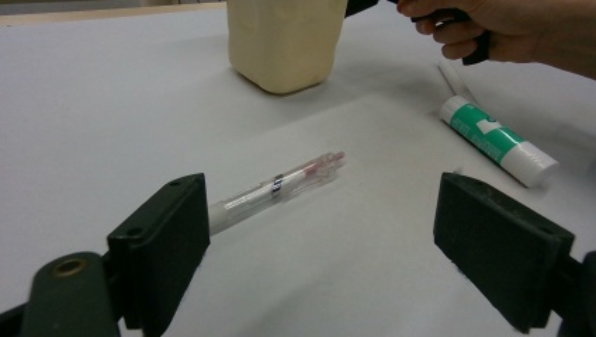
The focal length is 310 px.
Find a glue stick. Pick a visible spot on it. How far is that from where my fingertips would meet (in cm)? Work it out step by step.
Where the fingertips would meet: at (325, 186), depth ≈ 11.2 cm
Glue stick: at (530, 164), depth ≈ 22.3 cm
Ahead = object depth - fingertip depth = 22.3 - 11.2 = 11.1 cm
Right of the fingertips ≈ 16.2 cm
Down from the fingertips ≈ -0.9 cm
Distance = sqrt(ahead^2 + right^2 + down^2) = sqrt(11.1^2 + 16.2^2 + (-0.9)^2) = 19.7 cm
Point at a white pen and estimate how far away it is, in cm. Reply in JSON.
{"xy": [311, 174], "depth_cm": 20.9}
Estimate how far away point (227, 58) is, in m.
0.329
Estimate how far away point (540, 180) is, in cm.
22.5
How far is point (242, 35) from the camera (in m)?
0.262
